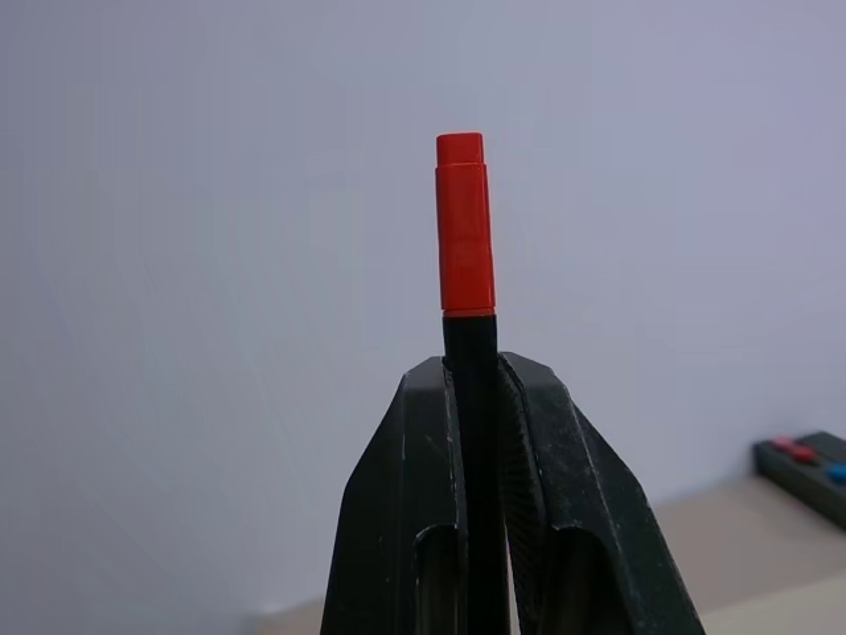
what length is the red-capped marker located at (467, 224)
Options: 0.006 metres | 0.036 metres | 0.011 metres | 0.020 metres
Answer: 0.036 metres
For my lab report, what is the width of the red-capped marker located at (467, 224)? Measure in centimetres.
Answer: 1.0 centimetres.
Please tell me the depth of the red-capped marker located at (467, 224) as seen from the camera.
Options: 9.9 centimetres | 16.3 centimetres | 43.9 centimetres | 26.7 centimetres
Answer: 9.9 centimetres
